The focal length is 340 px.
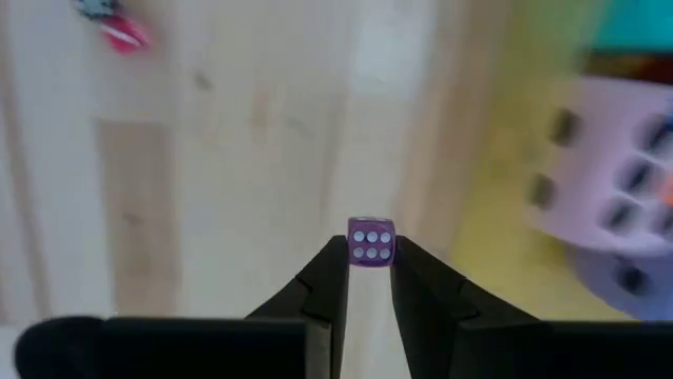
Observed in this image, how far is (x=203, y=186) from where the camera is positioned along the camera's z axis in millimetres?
206

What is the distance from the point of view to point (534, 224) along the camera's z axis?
7.04 inches

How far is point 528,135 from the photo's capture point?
7.13 inches

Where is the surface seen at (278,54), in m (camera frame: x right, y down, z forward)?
(-0.034, -0.075, 0.187)

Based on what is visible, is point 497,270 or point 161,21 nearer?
point 161,21

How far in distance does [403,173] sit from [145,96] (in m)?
0.156

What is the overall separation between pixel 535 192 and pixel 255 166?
155mm

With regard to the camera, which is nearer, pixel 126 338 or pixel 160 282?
pixel 126 338

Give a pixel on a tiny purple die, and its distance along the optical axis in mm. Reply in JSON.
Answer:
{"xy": [370, 242], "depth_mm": 100}

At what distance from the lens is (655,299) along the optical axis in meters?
0.197

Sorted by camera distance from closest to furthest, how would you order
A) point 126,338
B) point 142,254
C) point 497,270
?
1. point 126,338
2. point 142,254
3. point 497,270

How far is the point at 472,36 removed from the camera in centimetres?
20.0

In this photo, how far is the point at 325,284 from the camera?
0.072 metres

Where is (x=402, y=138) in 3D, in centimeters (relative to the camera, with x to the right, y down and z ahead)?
(3.9, -3.3, 21.5)

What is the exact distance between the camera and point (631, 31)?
213 millimetres

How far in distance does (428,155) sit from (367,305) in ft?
0.390

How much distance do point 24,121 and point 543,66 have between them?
0.297 meters

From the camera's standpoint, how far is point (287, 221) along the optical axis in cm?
22.2
